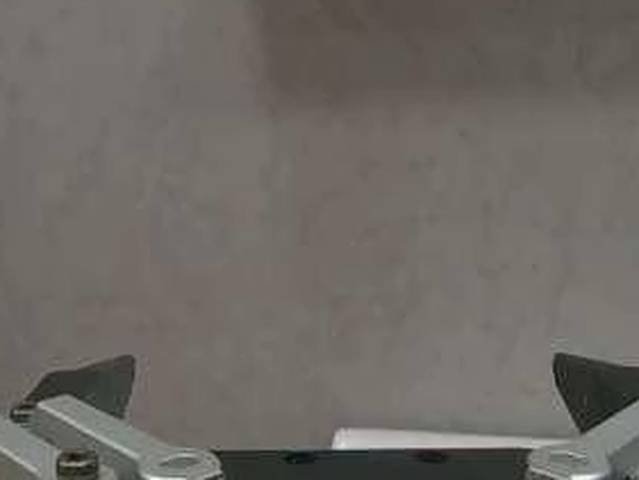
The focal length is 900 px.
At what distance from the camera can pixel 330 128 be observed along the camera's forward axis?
0.63 metres

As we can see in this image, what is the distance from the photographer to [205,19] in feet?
2.05

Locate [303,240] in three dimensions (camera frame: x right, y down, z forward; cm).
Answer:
(-1.2, -0.1, 64.6)

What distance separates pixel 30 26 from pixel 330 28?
0.23 m

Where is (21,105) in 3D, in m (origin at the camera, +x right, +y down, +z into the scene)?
(-0.225, -0.101, 0.662)

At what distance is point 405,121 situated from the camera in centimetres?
61.7

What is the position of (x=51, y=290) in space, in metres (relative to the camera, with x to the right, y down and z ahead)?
(-0.207, 0.038, 0.688)

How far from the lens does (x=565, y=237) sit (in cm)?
61.6

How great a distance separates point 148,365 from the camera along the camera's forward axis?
0.69 m

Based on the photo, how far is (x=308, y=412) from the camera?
672 mm

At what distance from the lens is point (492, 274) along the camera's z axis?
0.63m

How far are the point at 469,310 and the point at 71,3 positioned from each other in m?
0.36

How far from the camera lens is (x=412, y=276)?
638 mm

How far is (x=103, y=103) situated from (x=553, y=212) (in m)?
0.33

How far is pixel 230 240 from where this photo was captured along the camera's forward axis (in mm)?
655
